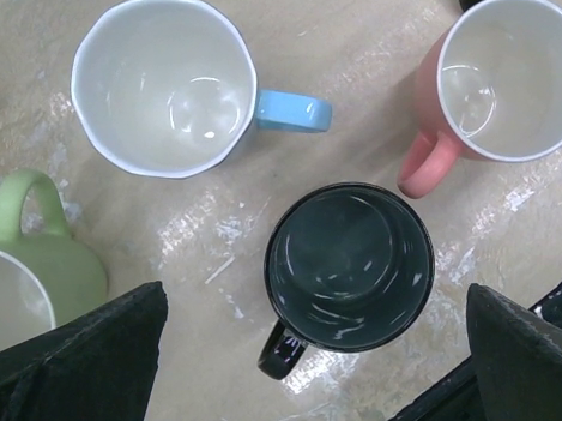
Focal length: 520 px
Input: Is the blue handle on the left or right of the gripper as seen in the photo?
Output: I'm going with left.
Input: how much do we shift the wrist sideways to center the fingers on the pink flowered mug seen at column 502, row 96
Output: Estimate: 4.6in to the right.
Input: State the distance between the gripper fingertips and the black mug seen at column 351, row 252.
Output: 7.9in from the fingertips.
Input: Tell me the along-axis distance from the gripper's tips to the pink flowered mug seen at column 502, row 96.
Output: Estimated 8.2in.
